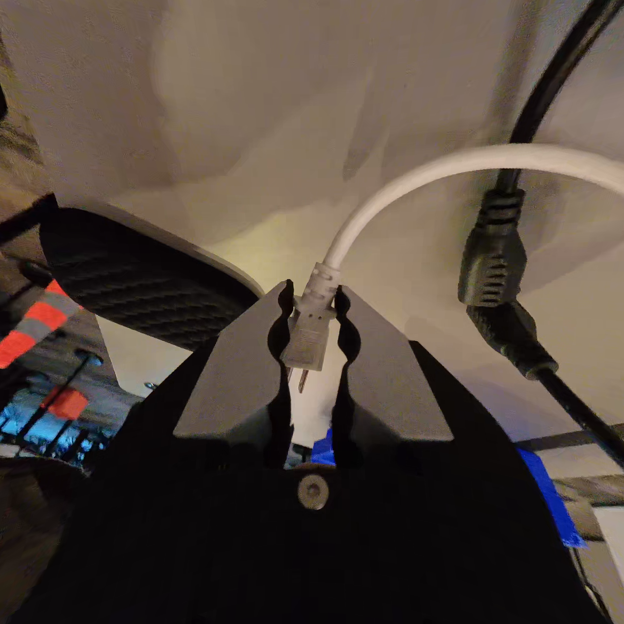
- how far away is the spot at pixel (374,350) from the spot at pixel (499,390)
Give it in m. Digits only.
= 0.274
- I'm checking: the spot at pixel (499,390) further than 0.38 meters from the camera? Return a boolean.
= False
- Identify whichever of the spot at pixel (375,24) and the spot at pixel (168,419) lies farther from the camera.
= spot at pixel (375,24)
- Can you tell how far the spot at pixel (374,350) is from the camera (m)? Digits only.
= 0.089
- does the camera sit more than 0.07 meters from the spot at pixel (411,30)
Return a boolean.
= True
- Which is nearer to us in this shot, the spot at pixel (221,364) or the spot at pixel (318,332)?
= spot at pixel (221,364)
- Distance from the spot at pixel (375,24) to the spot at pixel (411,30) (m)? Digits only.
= 0.014
